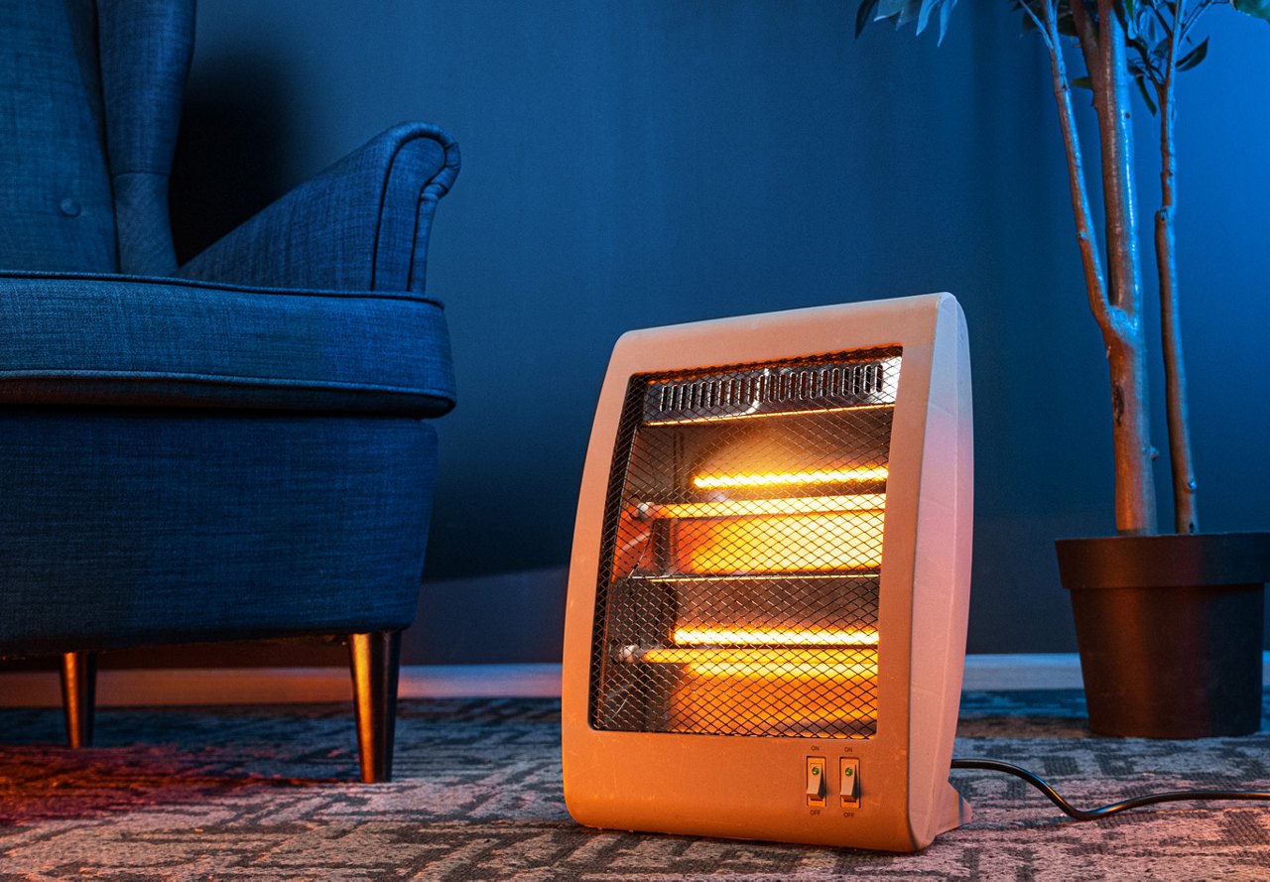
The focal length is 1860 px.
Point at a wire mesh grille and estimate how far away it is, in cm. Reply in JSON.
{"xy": [747, 550], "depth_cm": 131.9}
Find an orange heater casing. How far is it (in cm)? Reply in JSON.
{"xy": [775, 578], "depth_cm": 129.1}
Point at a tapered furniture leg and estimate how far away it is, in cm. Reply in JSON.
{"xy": [375, 698], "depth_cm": 151.4}
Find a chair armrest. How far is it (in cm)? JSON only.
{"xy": [345, 222], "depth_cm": 155.0}
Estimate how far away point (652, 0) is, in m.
2.196
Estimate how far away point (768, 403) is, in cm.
130.9
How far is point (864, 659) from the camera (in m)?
1.254
